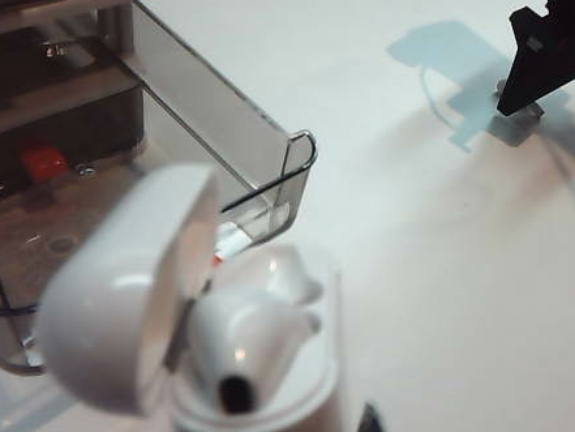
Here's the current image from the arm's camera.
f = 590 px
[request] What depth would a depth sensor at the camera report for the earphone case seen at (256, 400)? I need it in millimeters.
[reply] Somewhere near 65 millimeters.
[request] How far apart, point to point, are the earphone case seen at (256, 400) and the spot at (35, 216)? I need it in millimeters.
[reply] About 279 millimeters, straight-line.
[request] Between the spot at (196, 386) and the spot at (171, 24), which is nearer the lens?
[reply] Pretty sure it's the spot at (196, 386).
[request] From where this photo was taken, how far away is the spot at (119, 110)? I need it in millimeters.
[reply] Around 322 millimeters.
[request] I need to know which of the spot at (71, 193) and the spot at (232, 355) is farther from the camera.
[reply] I'd go with the spot at (71, 193).
